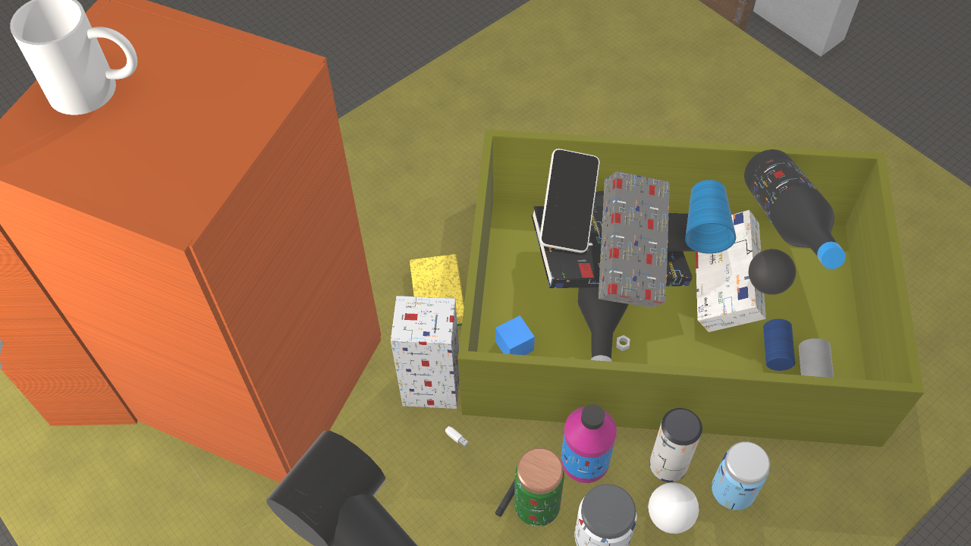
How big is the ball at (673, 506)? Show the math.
Real size: about 6.5 cm
Opposite edges: (673, 482), (673, 533)
Size in pixels = 533 - 482 = 51 px
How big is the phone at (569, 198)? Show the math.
Real size: about 14.8 cm
Opposite edges: (562, 248), (577, 152)
Size in pixels = sqrt((577 - 562)^2 + (248 - 152)^2) = 97 px
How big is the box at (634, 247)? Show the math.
Real size: about 18.6 cm
Opposite edges: (631, 303), (638, 175)
Size in pixels = sqrt((638 - 631)^2 + (303 - 175)^2) = 128 px
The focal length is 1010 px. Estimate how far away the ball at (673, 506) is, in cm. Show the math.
Distance from the camera = focal length * real size / size in pixels = 1010 * 6.5 / 51 = 128.7 cm
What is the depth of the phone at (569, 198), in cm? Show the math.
Distance from the camera = focal length * real size / size in pixels = 1010 * 14.8 / 97 = 154.1 cm
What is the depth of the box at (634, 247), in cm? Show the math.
Distance from the camera = focal length * real size / size in pixels = 1010 * 18.6 / 128 = 146.8 cm
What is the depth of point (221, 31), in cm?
108.2
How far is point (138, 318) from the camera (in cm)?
111.9
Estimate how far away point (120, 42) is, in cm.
97.6
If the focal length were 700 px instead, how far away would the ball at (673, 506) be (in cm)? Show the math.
Distance from the camera = focal length * real size / size in pixels = 700 * 6.5 / 51 = 89.2 cm
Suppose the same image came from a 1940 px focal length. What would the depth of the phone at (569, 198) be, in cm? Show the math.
Distance from the camera = focal length * real size / size in pixels = 1940 * 14.8 / 97 = 296.0 cm
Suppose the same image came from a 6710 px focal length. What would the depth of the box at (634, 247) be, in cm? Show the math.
Distance from the camera = focal length * real size / size in pixels = 6710 * 18.6 / 128 = 975.0 cm
